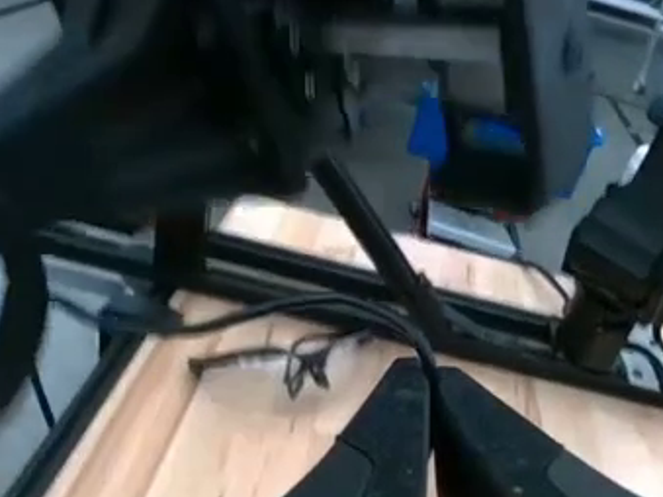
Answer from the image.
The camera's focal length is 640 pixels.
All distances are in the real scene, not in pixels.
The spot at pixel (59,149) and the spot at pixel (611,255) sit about 0.426 m from each other.
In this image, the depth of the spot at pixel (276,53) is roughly 0.132 m.
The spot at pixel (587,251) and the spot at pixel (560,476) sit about 0.445 m from each other.
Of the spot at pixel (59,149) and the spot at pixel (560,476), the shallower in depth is the spot at pixel (560,476).
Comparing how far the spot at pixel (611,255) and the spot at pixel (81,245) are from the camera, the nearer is the spot at pixel (611,255).
